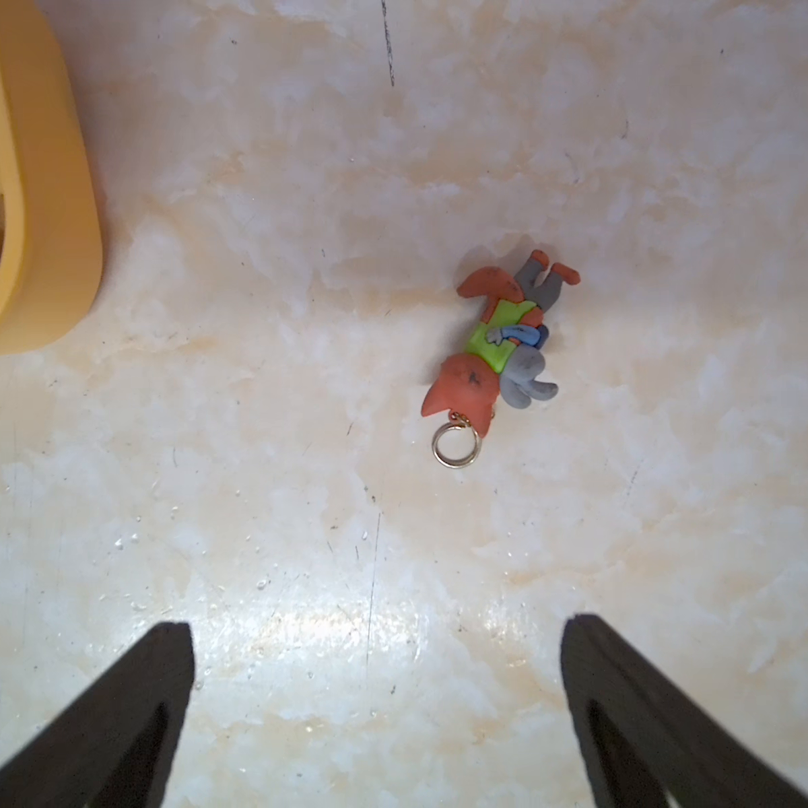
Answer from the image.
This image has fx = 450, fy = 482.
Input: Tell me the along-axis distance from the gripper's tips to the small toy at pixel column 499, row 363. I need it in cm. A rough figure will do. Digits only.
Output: 11
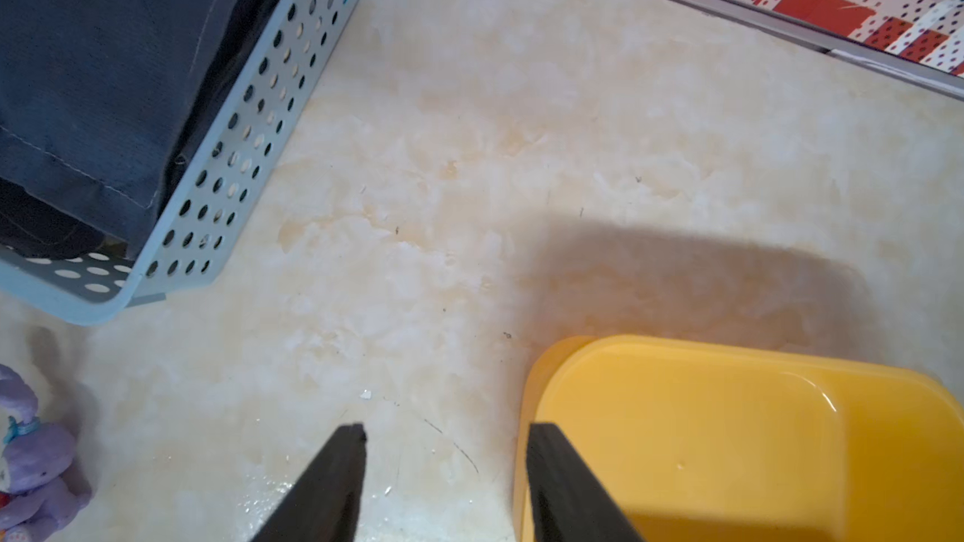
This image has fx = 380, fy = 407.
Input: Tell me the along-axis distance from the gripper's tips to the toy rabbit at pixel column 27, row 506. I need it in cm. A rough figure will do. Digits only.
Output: 5
